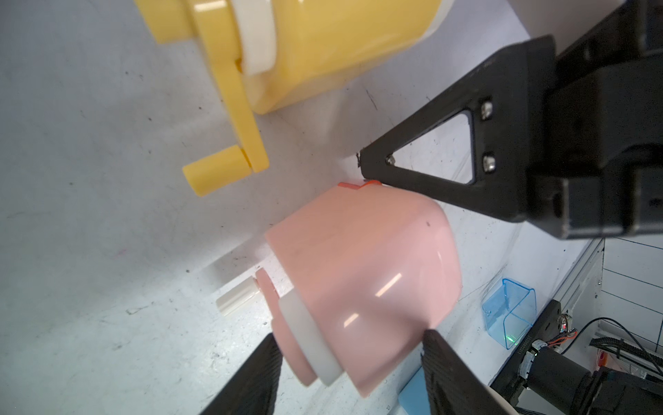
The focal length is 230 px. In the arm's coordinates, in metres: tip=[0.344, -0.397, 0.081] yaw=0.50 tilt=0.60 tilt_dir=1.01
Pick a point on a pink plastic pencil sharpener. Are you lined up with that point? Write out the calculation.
Pink plastic pencil sharpener: at (362, 273)
Going straight down, the gripper lands at: (338, 339)
Gap right in the image: about 0.000 m
Gap up in the image: about 0.034 m
Image right, in the arm's axes = (cos(yaw), sin(yaw)) = (cos(0.50), sin(0.50)) = (0.878, 0.479)
Image up, in the arm's axes = (-sin(yaw), cos(yaw)) = (-0.479, 0.878)
Move = gap right * image right + gap up * image up = 0.000 * (0.878, 0.479) + 0.034 * (-0.479, 0.878) = (-0.016, 0.030) m
Target = tip + move = (0.344, -0.397) + (-0.016, 0.030) = (0.328, -0.367) m
Distance to move = sqrt((-0.016)^2 + 0.030^2) = 0.034 m
Lined up (within 0.02 m)? 0.034 >= 0.02, so no
